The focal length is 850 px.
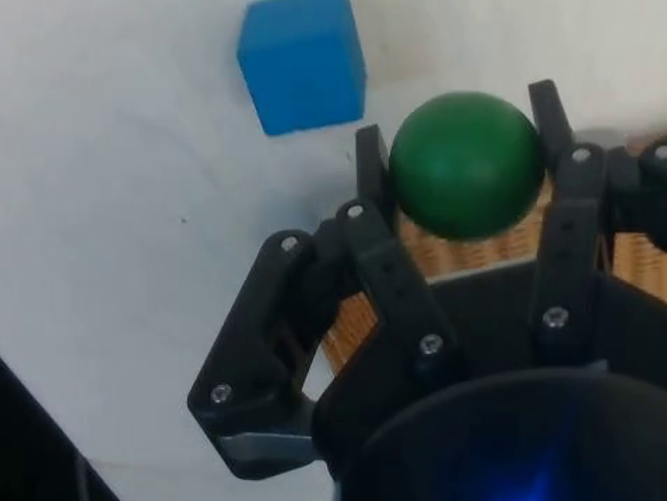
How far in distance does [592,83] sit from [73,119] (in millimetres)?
280

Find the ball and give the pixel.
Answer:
(463, 167)

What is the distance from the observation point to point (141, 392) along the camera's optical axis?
628 mm

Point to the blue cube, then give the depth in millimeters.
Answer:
[302, 56], 385 millimeters

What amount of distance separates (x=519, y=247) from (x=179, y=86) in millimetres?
212

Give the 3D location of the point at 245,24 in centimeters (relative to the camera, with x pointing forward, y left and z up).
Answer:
(40.7, 4.2, 10.7)

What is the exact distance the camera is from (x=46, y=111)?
475mm

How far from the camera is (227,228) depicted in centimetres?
52.0

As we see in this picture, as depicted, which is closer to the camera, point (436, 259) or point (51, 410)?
point (436, 259)

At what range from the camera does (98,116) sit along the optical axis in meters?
0.474

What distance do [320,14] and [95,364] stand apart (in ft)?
1.088

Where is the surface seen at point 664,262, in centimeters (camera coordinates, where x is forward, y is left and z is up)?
(50.1, -19.7, -0.7)

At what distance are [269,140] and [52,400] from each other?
0.294 metres

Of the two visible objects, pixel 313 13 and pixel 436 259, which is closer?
pixel 313 13

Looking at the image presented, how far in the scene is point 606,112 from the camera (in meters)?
0.450

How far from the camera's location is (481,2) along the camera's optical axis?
1.361 feet

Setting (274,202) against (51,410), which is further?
(51,410)

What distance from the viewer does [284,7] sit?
0.409m

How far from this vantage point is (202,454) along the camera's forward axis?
2.207ft
